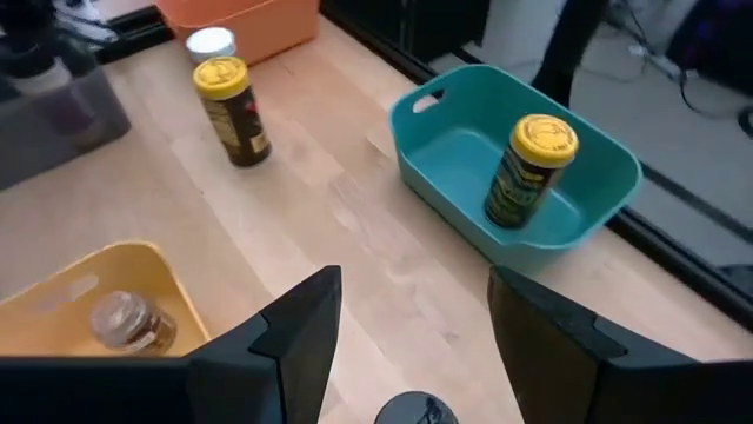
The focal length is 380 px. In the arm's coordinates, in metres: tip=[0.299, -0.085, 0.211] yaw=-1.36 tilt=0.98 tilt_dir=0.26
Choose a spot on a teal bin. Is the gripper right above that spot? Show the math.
Teal bin: pixel (588, 159)
Going straight down, the gripper lands at: (415, 406)
Gap right in the image ~ 0.175 m
Gap up in the image ~ 0.203 m
Image right, in the arm's axes = (cos(yaw), sin(yaw)) = (cos(-1.36), sin(-1.36)) = (0.209, -0.978)
Image up, in the arm's axes = (-sin(yaw), cos(yaw)) = (0.978, 0.209)
Move = gap right * image right + gap up * image up = 0.175 * (0.209, -0.978) + 0.203 * (0.978, 0.209) = (0.235, -0.129) m
Goal = tip + move = (0.299, -0.085) + (0.235, -0.129) = (0.534, -0.214) m
Length of the move = sqrt(0.235**2 + (-0.129)**2) = 0.268 m
Lined up (within 0.02 m)? 0.268 >= 0.02, so no
